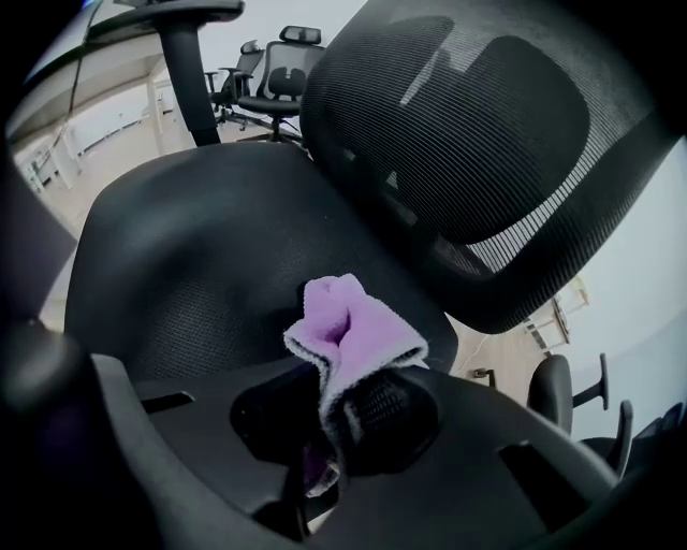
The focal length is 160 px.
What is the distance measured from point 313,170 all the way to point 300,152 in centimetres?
7.0

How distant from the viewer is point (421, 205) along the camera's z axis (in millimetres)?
171

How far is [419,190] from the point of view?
163 mm

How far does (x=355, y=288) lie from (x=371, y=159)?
0.18 meters

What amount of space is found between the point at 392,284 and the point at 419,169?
0.13 metres

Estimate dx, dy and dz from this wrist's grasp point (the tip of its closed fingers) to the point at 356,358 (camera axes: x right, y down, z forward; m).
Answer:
(0.014, -0.008, -0.027)

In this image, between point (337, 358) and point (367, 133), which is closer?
point (337, 358)

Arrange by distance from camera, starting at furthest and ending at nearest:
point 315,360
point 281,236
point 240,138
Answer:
point 240,138, point 281,236, point 315,360

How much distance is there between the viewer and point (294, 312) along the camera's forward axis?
137 millimetres

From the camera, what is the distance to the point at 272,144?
0.26 meters

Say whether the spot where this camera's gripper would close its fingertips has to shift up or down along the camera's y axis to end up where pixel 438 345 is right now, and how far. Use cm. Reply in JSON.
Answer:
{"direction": "down", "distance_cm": 2.7}

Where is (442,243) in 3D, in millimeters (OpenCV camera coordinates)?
(115, -35, 172)

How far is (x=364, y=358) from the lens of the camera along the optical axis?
77 mm

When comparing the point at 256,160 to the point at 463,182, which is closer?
the point at 463,182

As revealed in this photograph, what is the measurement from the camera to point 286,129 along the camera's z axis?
121.5cm

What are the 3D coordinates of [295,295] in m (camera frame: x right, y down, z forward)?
(-0.044, 0.021, 0.145)

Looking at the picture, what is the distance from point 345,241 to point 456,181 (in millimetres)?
139

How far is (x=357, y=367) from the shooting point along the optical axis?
2.94 inches

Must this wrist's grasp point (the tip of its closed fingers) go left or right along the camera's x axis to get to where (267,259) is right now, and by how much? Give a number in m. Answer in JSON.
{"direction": "left", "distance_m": 0.070}

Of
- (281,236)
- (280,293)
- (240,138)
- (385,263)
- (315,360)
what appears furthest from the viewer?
(240,138)

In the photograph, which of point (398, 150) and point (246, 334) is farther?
point (398, 150)

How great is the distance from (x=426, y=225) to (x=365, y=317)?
144 mm

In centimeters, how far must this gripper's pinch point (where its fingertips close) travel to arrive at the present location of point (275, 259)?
10.5

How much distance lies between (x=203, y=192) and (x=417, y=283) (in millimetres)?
305

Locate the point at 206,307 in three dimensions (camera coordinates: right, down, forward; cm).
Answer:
(-11.4, 2.9, 10.9)

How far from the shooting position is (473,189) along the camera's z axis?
0.11 metres

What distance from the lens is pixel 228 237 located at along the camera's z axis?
0.15 m
